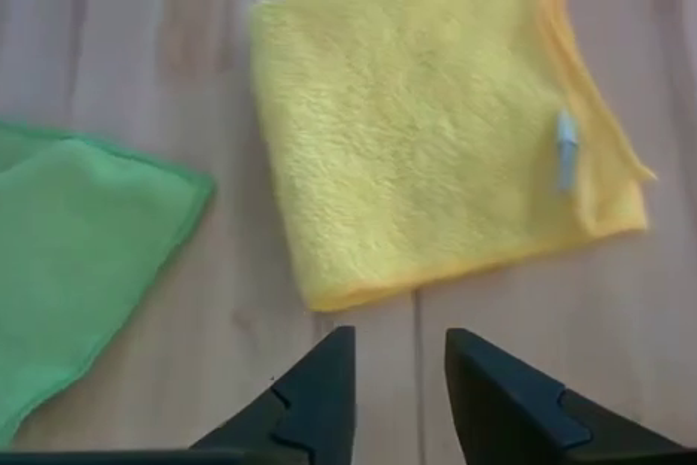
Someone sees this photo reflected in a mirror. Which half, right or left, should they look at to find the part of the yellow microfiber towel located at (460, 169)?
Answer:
left
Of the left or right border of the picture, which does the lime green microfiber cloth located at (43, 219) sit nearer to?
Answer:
left
